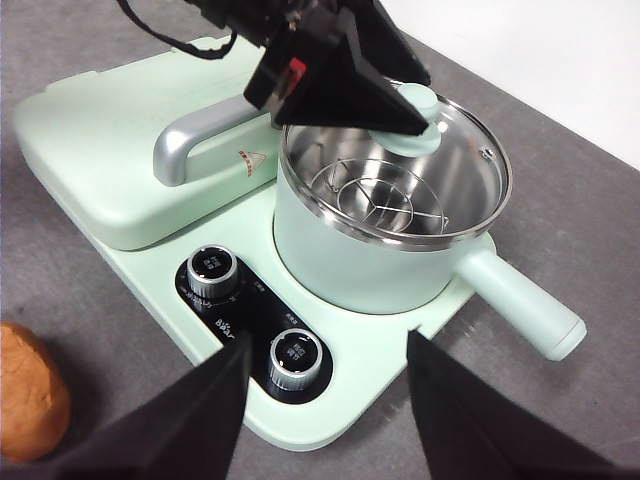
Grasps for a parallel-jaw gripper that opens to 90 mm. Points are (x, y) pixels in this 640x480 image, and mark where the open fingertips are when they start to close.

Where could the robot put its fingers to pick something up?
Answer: [[206, 237], [221, 321]]

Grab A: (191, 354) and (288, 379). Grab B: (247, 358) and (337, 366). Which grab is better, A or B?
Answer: B

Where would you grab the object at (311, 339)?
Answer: [[252, 351], [333, 374]]

